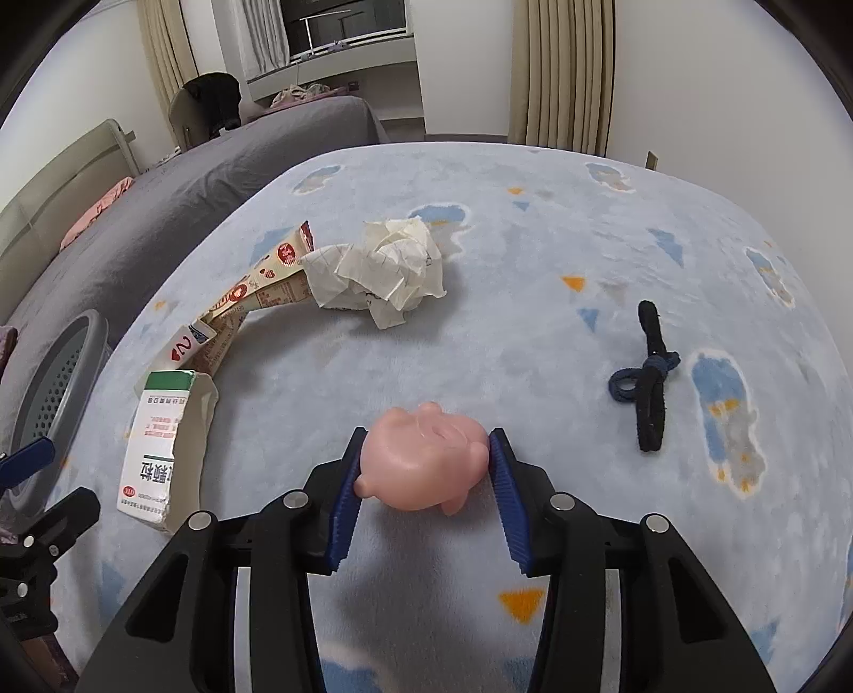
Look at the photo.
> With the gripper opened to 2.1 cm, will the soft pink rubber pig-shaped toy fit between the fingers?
No.
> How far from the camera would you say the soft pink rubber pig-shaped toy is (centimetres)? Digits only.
9.4
